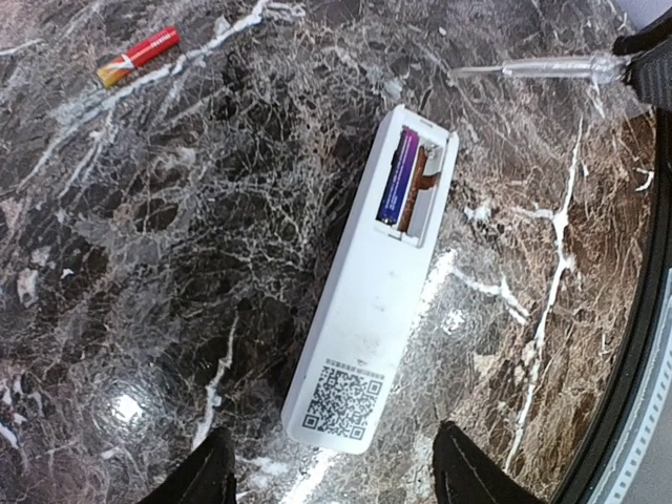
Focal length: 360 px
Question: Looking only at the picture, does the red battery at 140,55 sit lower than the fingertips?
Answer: no

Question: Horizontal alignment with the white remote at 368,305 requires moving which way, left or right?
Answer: right

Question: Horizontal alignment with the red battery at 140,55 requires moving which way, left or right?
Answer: left

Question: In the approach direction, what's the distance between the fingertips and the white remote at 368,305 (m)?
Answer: 0.053 m

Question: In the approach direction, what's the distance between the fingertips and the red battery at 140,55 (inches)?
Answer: 3.8 in

